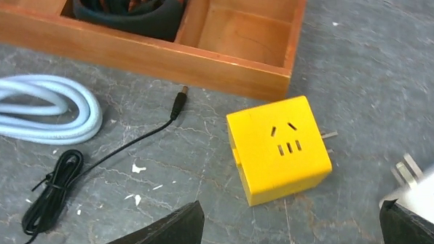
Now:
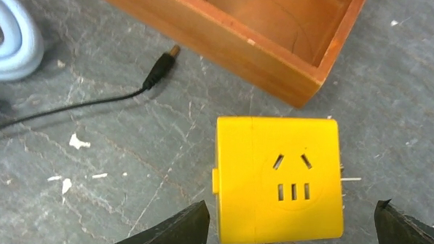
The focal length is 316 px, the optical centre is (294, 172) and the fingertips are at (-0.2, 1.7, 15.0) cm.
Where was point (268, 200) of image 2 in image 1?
[274, 157]
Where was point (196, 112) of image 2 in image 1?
[211, 127]
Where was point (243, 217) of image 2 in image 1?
[261, 172]
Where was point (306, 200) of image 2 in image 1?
[299, 151]
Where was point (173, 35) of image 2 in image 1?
[181, 79]
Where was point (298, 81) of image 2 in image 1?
[273, 80]
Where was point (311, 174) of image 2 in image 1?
[298, 134]
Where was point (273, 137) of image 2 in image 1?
[265, 116]
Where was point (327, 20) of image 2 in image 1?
[284, 37]
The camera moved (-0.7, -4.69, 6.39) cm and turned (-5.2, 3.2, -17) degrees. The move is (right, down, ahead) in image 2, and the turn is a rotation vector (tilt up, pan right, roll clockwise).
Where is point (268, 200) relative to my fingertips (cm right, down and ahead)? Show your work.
In image 1: (274, 157)
Lens distortion: small
With the camera's turn undone = (274, 157) rotated by (5.2, -3.2, 17) degrees = (266, 120)
Parallax in y = 120 - 200 = -80 px
Pixels from centre = 120 - 172 = -52 px
Depth = (focal length * move down - pixels from centre * move ahead) / parallax = (316 * (-4.69) - (-52) * 6.39) / (-80) = (-1482.04 - (-332.28)) / (-80) = -1149.76 / (-80) = 14.4 cm
Right of the camera = (x - centre x) * depth / focal length = (268 - 294) * 14.4 / 316 = -1.2 cm
Down from the camera = (y - centre y) * depth / focal length = (200 - 172) * 14.4 / 316 = 1.3 cm
Offset = (right, down, depth) - fingertips = (-1.2, 1.3, 14.4) - (-0.2, 1.7, 15.0) = (-1.0, -0.4, -0.6) cm
Would closing now pinch that exact spot? yes
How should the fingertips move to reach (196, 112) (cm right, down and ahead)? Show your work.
In image 1: (211, 127)
Lens distortion: small
With the camera's turn undone = (211, 127) rotated by (5.2, -3.2, 17) degrees = (212, 71)
Parallax in y = 71 - 112 = -41 px
Pixels from centre = 71 - 172 = -101 px
Depth = (focal length * move down - pixels from centre * move ahead) / parallax = (316 * (-4.69) - (-101) * 6.39) / (-41) = (-1482.04 - (-645.39)) / (-41) = -836.65 / (-41) = 20.4 cm
Right of the camera = (x - centre x) * depth / focal length = (196 - 294) * 20.4 / 316 = -6.3 cm
Down from the camera = (y - centre y) * depth / focal length = (112 - 172) * 20.4 / 316 = -3.9 cm
Offset = (right, down, depth) - fingertips = (-6.3, -3.9, 20.4) - (-0.2, 1.7, 15.0) = (-6.1, -5.6, 5.4) cm
Would closing now pinch that exact spot? no
